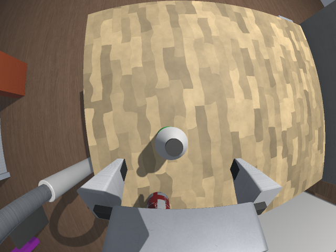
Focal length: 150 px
Is the bottle at (171, 143) left or right of the gripper, and by how much (centimetres)? Format: JSON Use signs: + is right.
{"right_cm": -0.6}

Along the gripper's axis, how far is the bottle at (171, 143) ahead of the jaws (centimetres)? Format: JSON
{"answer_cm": 10.1}

